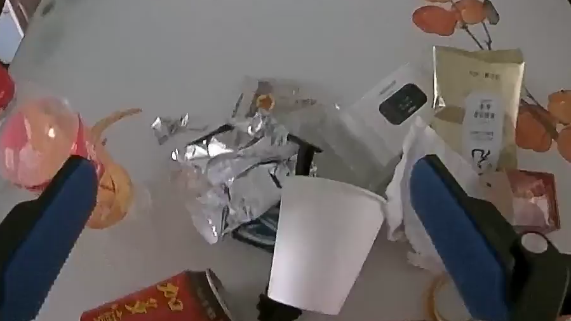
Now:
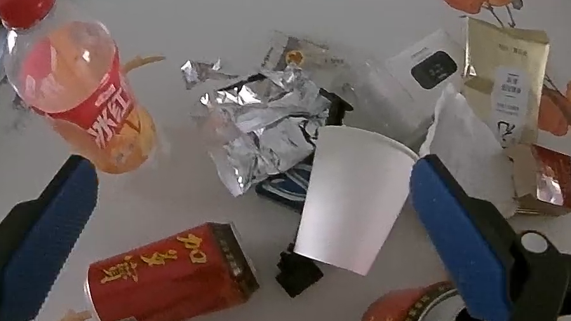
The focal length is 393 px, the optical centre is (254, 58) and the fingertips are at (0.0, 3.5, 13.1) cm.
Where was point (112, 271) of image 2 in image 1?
[101, 319]
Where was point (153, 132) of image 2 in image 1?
[130, 188]
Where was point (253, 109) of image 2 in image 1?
[224, 159]
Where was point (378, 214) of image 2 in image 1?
[346, 257]
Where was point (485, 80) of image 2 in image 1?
[456, 109]
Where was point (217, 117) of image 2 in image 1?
[188, 172]
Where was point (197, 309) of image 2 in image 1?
out of view
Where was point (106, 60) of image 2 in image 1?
[71, 132]
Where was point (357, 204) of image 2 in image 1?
[324, 250]
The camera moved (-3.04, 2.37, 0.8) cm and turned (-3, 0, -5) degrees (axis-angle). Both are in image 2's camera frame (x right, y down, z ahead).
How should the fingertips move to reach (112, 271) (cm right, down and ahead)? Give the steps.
Same point in image 1: (101, 319)
Lens distortion: too large to triangulate
Depth by eye ~ 21.4 cm
Right of the camera ~ -9.1 cm
Down from the camera ~ 13.7 cm
From the fingertips = (right, down, depth) - fingertips = (-9.1, 13.7, 21.4) - (0.0, 3.5, 13.1) = (-9.1, 10.2, 8.3) cm
Between the fingers? no
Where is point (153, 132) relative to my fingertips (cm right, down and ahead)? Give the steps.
Same point in image 1: (130, 188)
Lens distortion: too large to triangulate
Depth by eye ~ 28.7 cm
Right of the camera ~ -7.7 cm
Down from the camera ~ 5.6 cm
From the fingertips = (right, down, depth) - fingertips = (-7.7, 5.6, 28.7) - (0.0, 3.5, 13.1) = (-7.7, 2.1, 15.6) cm
Between the fingers? no
